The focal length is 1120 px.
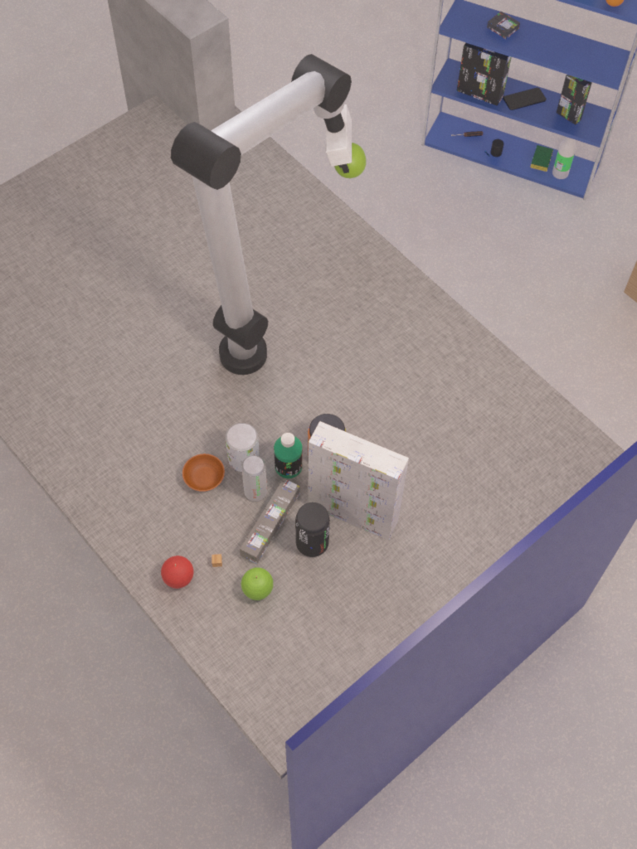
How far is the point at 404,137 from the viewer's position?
428.5 centimetres

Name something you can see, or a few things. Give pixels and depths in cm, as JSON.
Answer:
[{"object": "bowl", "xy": [203, 472], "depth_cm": 260.4}]

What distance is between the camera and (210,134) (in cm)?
207.4

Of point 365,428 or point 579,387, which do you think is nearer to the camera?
point 365,428

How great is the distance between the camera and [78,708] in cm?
318.0

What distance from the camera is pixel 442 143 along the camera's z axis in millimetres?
4247

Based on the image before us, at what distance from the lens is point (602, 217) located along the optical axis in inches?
161.29

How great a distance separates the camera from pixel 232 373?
2.744m

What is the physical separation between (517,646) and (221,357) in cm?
108.0

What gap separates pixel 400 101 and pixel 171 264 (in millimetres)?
1838

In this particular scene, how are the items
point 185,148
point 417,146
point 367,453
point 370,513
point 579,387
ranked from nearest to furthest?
point 185,148 → point 367,453 → point 370,513 → point 579,387 → point 417,146

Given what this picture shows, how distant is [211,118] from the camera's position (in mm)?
3104

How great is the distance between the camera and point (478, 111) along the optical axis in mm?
4356

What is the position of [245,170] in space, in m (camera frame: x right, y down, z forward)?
(-0.199, -0.699, 3.073)

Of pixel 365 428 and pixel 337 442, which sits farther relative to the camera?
pixel 365 428

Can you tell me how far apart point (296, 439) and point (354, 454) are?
278 mm

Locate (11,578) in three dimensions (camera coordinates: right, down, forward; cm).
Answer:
(-92.7, 46.4, 337.4)

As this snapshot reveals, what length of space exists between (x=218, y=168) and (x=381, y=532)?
35.52 inches
